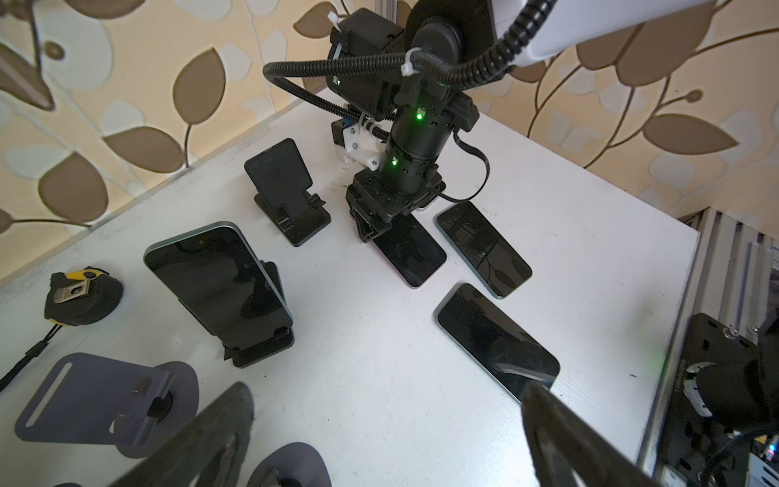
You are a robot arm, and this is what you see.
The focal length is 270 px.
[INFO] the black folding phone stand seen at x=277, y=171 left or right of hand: left
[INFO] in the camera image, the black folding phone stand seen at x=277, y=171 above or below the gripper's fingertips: above
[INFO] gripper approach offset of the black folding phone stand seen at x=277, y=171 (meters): 0.29
